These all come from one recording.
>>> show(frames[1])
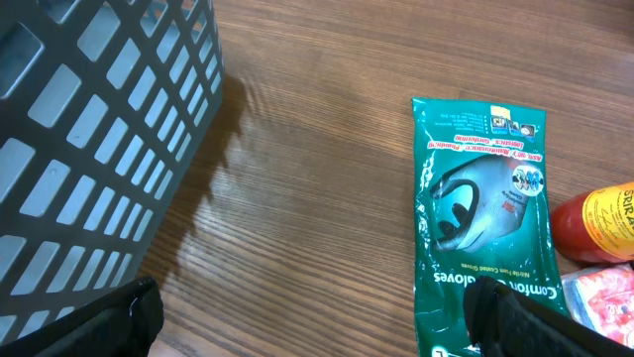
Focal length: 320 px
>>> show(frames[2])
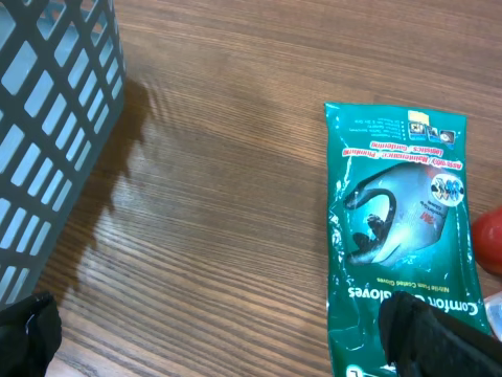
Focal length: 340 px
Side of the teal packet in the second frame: right.
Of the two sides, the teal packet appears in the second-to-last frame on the right.
